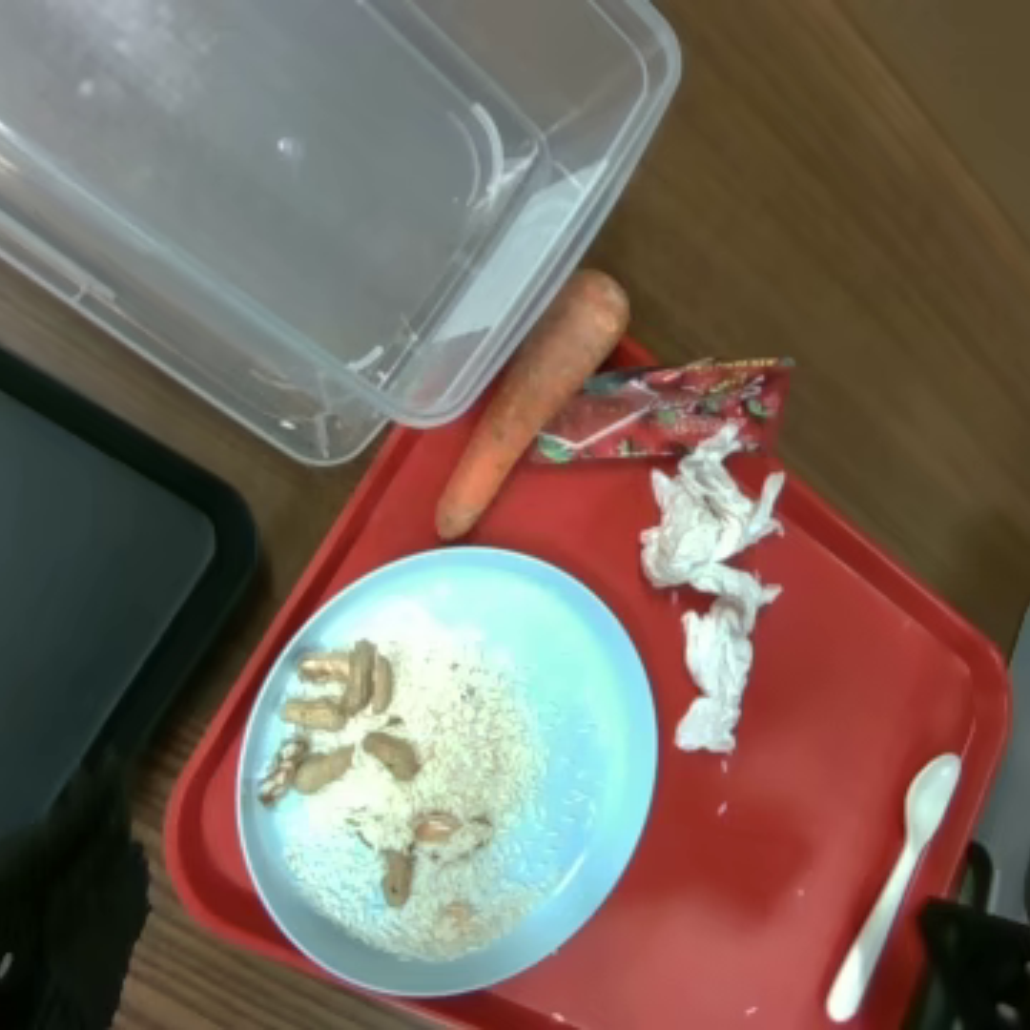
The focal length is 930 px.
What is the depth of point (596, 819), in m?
0.425
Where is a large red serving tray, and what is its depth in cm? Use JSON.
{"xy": [713, 942], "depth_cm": 46.5}
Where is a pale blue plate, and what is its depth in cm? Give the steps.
Position in the image: (499, 596)
Edge pixels: (297, 946), (595, 598)
Apparent size = sqrt((595 - 297)^2 + (946 - 598)^2) = 458 px
True size: about 18.3 cm
Distance from the camera = focal length * true size / apparent size = 930 * 18.3 / 458 = 37.2 cm
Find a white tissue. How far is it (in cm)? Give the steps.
Position in the image: (713, 519)
Edge pixels: (702, 747), (716, 436)
Apparent size = sqrt((716 - 702)^2 + (747 - 436)^2) = 311 px
True size: about 15.3 cm
Distance from the camera = focal length * true size / apparent size = 930 * 15.3 / 311 = 45.8 cm
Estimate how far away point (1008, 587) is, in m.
0.584
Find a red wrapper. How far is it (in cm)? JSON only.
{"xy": [645, 413], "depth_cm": 43.6}
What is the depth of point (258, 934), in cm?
35.0
